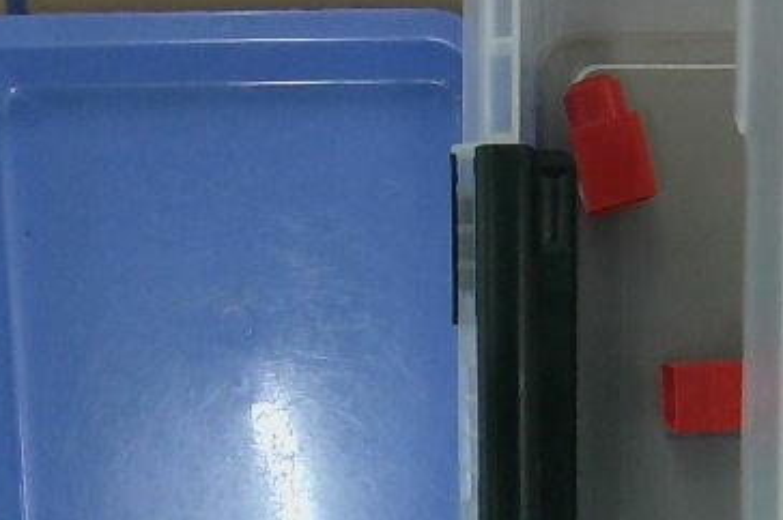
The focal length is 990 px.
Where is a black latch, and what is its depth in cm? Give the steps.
Position in the image: (528, 188)
Edges: (478, 429), (575, 429)
Apparent size = 575 - 478 = 97 px
Physical size: about 3.2 cm
Depth = focal length * physical size / apparent size = 990 * 3.2 / 97 = 32.7 cm
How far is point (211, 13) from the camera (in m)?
0.440
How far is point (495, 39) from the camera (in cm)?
30.3
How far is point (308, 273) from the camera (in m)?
0.474
